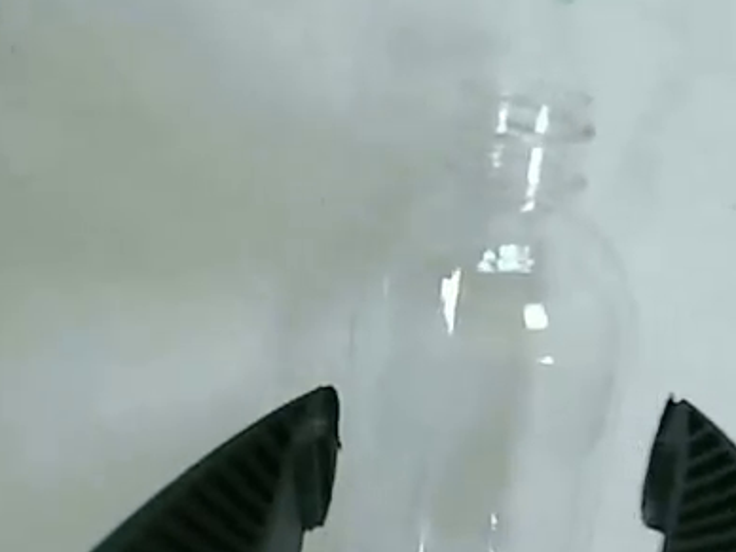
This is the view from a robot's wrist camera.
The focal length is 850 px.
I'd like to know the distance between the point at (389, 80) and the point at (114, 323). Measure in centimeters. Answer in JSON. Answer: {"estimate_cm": 5.9}
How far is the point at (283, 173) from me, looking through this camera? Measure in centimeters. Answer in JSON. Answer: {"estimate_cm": 13.5}
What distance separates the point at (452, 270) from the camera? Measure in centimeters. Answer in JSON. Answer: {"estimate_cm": 14.2}
